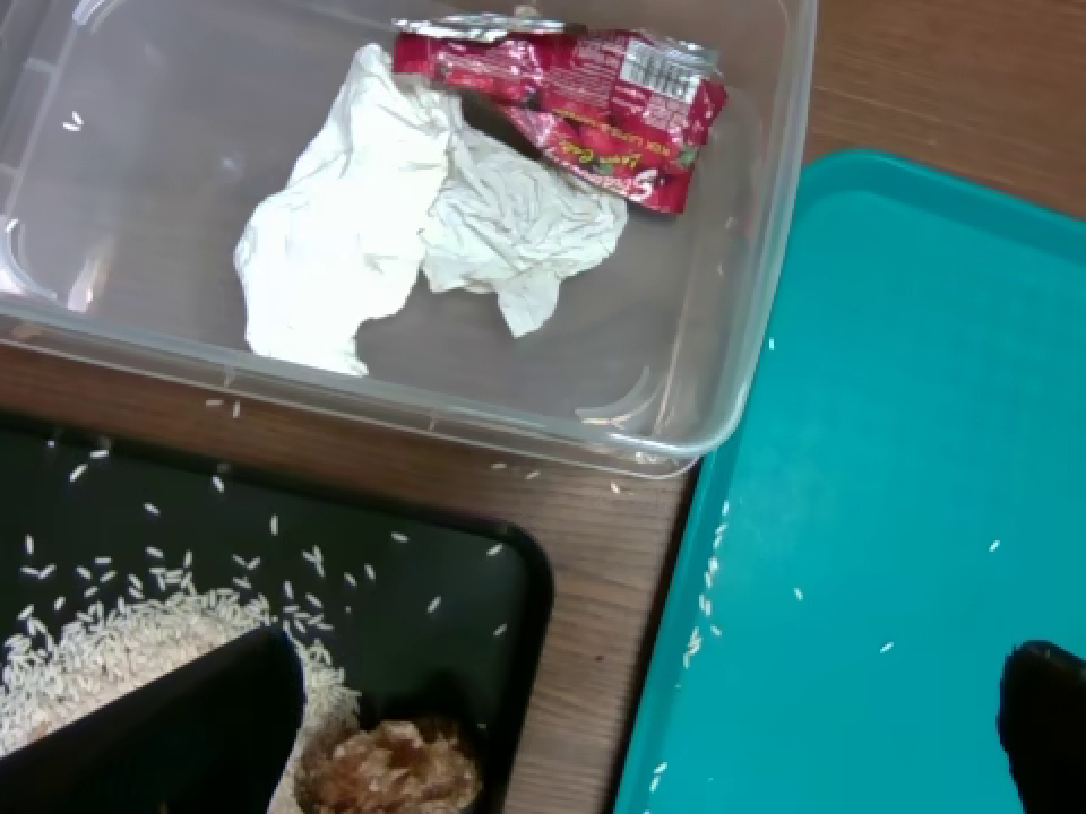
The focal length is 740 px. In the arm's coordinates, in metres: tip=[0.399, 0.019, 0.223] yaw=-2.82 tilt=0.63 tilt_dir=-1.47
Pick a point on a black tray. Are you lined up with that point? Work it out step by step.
Black tray: at (428, 663)
Spot straight below the gripper: (564, 565)
Error right in the image ≈ -0.055 m
Error up in the image ≈ -0.040 m
Image right, in the arm's axes = (cos(yaw), sin(yaw)) = (cos(-2.82), sin(-2.82)) = (-0.949, -0.316)
Image up, in the arm's axes = (-sin(yaw), cos(yaw)) = (0.316, -0.949)
Move = error right * image right + error up * image up = -0.055 * (-0.949, -0.316) + (-0.040) * (0.316, -0.949) = (0.040, 0.055) m
Target = tip + move = (0.399, 0.019) + (0.040, 0.055) = (0.439, 0.074) m
Length of the move = sqrt(0.040^2 + 0.055^2) = 0.068 m
Lined up (within 0.02 m)? 0.068 >= 0.02, so no
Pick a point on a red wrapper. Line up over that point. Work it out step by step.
Red wrapper: at (614, 93)
Spot straight below the gripper: (564, 565)
Error right in the image ≈ 0.013 m
Error up in the image ≈ 0.201 m
Image right, in the arm's axes = (cos(yaw), sin(yaw)) = (cos(-2.82), sin(-2.82)) = (-0.949, -0.316)
Image up, in the arm's axes = (-sin(yaw), cos(yaw)) = (0.316, -0.949)
Move = error right * image right + error up * image up = 0.013 * (-0.949, -0.316) + 0.201 * (0.316, -0.949) = (0.051, -0.195) m
Target = tip + move = (0.399, 0.019) + (0.051, -0.195) = (0.450, -0.176) m
Length of the move = sqrt(0.051^2 + (-0.195)^2) = 0.202 m
Already lined up (within 0.02 m)? 0.202 >= 0.02, so no
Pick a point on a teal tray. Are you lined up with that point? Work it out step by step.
Teal tray: at (1021, 462)
Spot straight below the gripper: (564, 565)
Error right in the image ≈ 0.217 m
Error up in the image ≈ 0.049 m
Image right, in the arm's axes = (cos(yaw), sin(yaw)) = (cos(-2.82), sin(-2.82)) = (-0.949, -0.316)
Image up, in the arm's axes = (-sin(yaw), cos(yaw)) = (0.316, -0.949)
Move = error right * image right + error up * image up = 0.217 * (-0.949, -0.316) + 0.049 * (0.316, -0.949) = (-0.190, -0.115) m
Target = tip + move = (0.399, 0.019) + (-0.190, -0.115) = (0.209, -0.096) m
Length of the move = sqrt((-0.190)^2 + (-0.115)^2) = 0.222 m
Lined up (within 0.02 m)? 0.222 >= 0.02, so no
